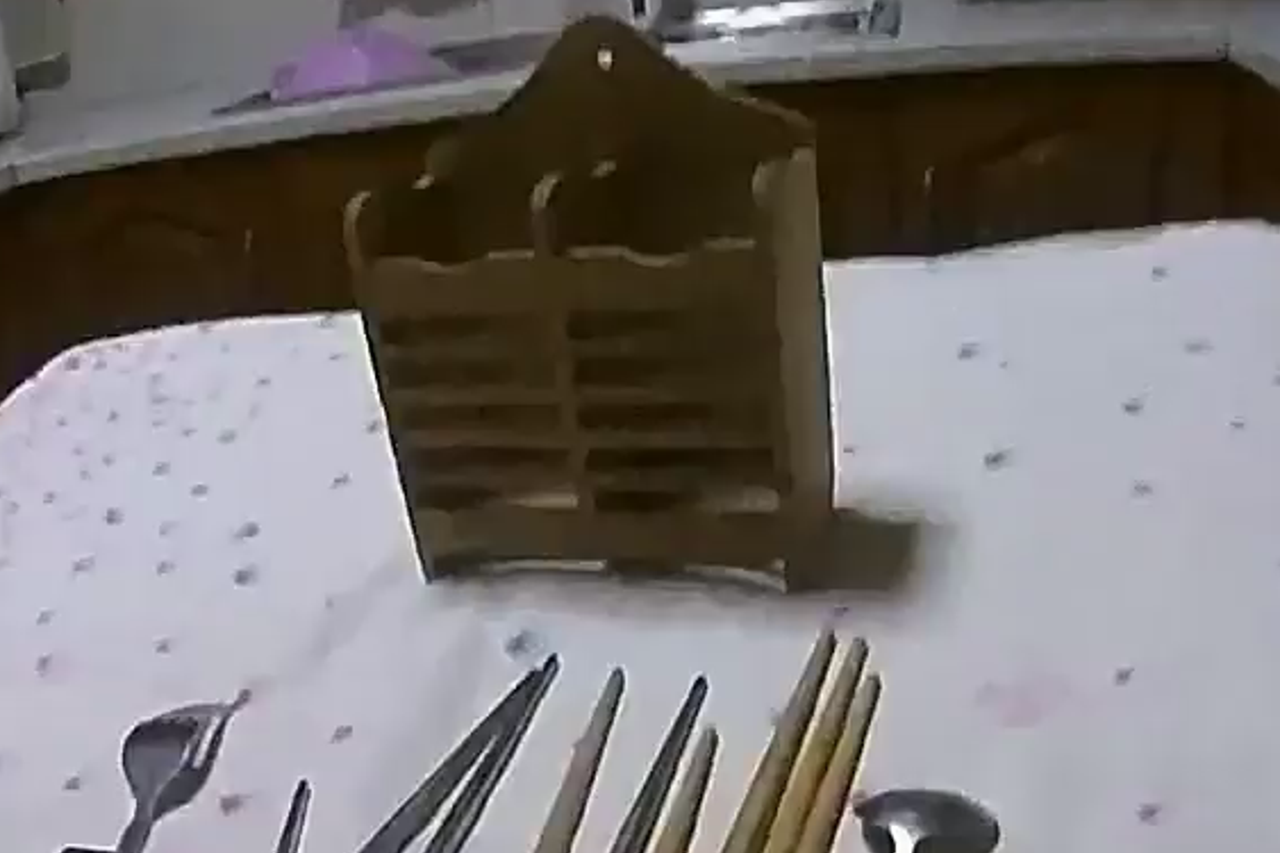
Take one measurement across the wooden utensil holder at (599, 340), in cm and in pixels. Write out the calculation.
True size ≈ 18.8 cm
Edge pixels: (576, 26), (597, 563)
Size in pixels = √((597 − 576)² + (563 − 26)²) = 537 px
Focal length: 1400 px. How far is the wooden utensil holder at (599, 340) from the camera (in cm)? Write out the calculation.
Depth = focal length × true size ÷ size in pixels = 1400 × 18.8 ÷ 537 = 49.0 cm
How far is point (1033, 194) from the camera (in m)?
1.44
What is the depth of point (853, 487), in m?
0.52
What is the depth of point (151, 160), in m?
1.52
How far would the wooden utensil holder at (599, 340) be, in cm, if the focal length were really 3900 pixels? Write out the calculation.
Depth = focal length × true size ÷ size in pixels = 3900 × 18.8 ÷ 537 = 136.5 cm
